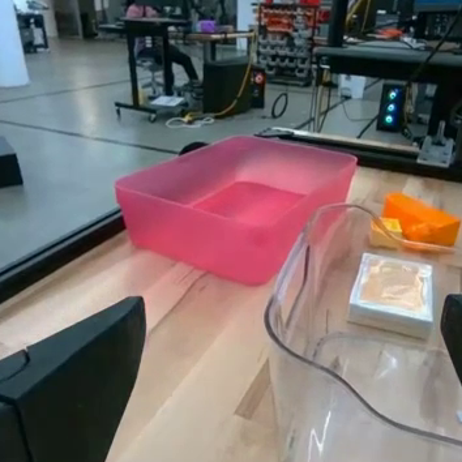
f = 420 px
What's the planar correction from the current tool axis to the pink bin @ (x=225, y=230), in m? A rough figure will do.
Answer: Left: 0.04m, down: 0.06m
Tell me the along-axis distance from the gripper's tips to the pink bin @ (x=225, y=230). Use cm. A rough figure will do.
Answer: 26cm
